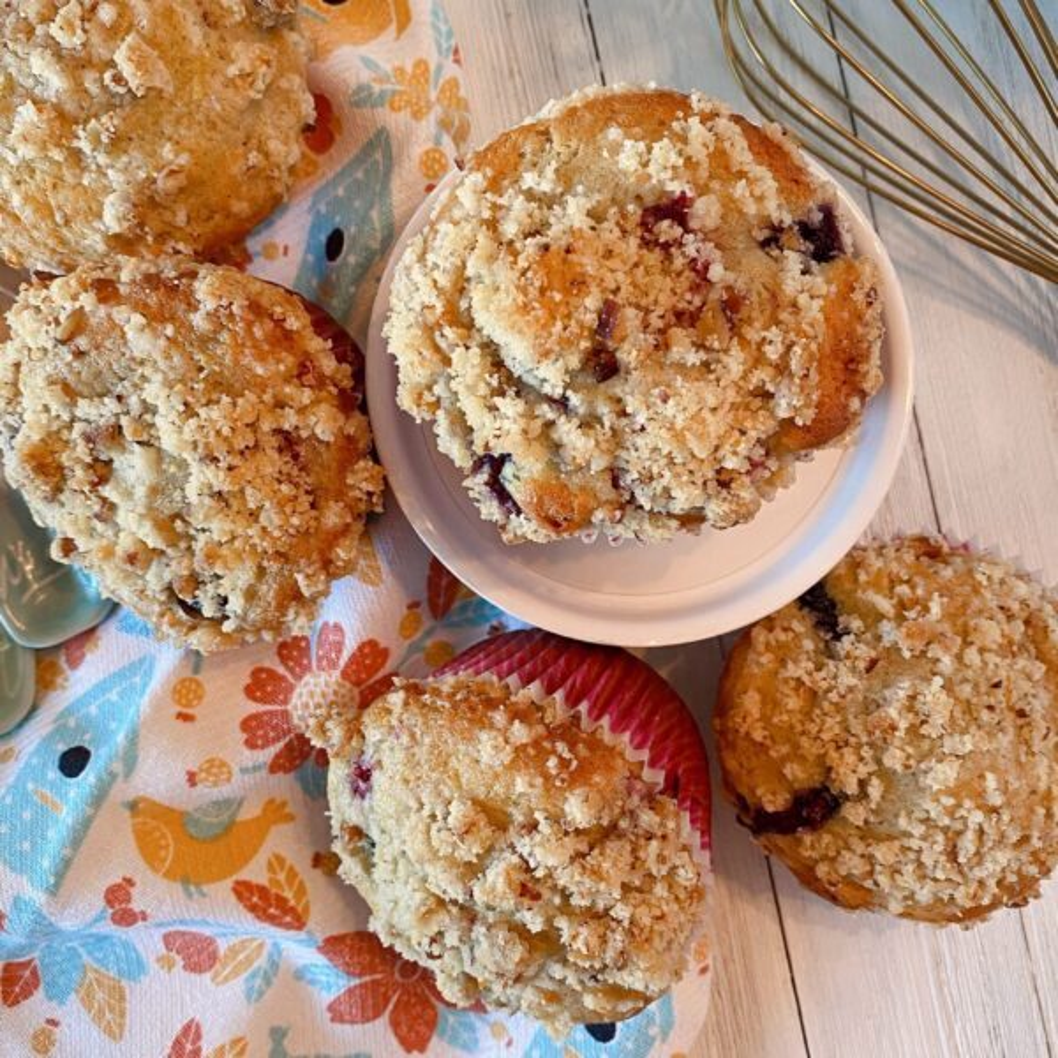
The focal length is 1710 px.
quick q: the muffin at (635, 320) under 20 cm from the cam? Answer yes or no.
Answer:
no
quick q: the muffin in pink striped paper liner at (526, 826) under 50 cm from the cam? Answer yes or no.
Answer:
yes
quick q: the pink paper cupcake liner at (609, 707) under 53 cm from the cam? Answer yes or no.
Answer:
yes
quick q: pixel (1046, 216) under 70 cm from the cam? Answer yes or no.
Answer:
yes
